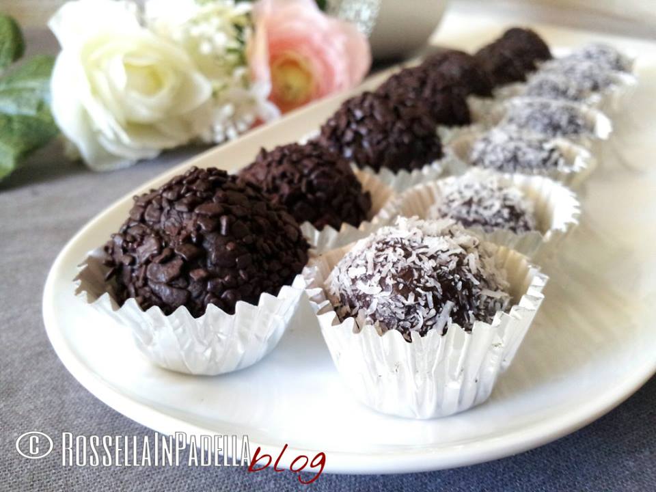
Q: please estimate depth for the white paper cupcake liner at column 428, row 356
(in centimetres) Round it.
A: 17
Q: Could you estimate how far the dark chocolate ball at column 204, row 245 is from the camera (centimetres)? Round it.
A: 18
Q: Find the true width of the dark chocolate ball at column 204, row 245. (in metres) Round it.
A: 0.04
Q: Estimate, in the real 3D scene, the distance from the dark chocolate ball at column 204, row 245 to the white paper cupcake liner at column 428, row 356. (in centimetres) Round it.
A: 4
